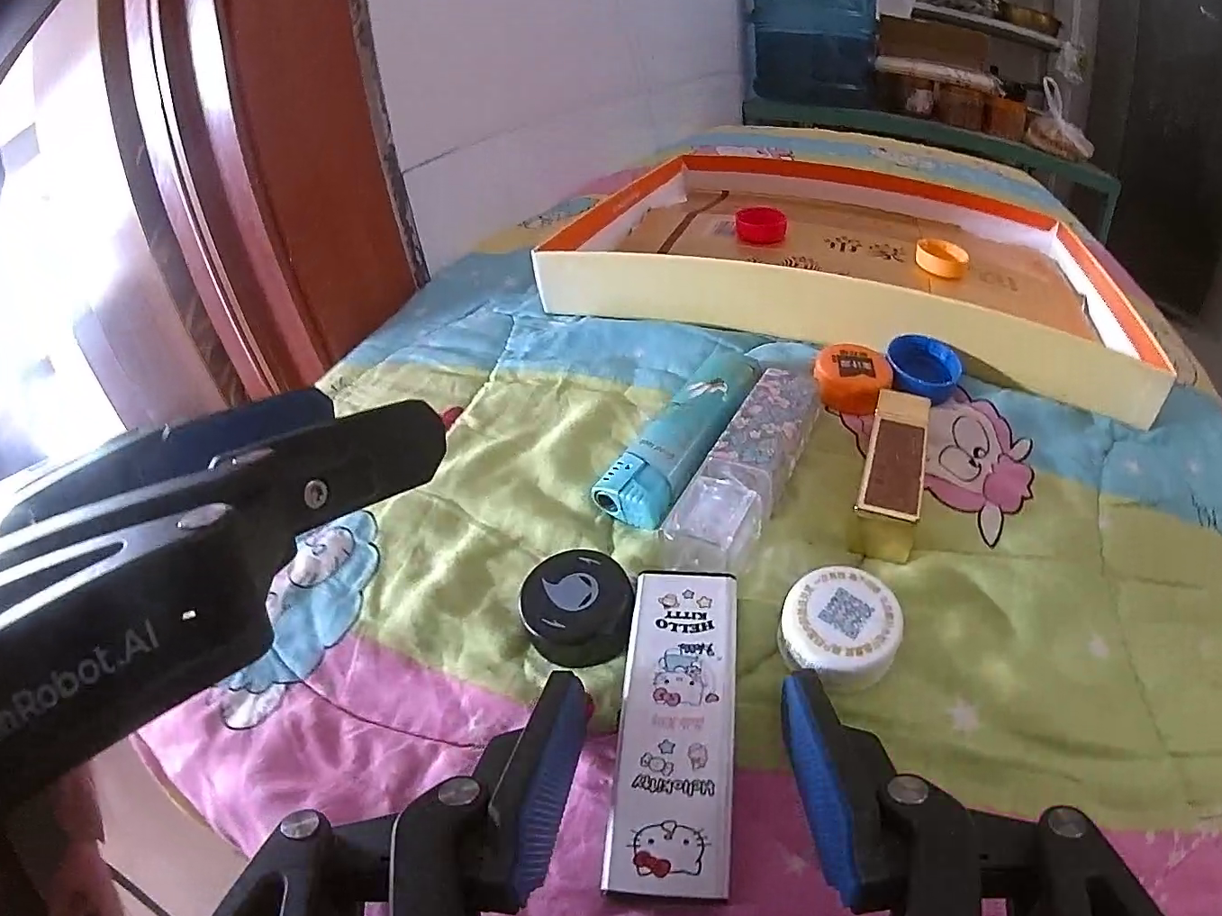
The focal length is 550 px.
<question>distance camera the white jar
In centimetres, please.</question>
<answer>12.4</answer>
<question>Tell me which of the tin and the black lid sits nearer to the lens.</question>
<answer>tin</answer>
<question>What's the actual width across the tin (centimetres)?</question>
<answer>2.4</answer>
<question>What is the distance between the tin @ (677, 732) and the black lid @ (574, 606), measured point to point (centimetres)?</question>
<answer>4.1</answer>
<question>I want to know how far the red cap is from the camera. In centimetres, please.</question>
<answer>27.2</answer>
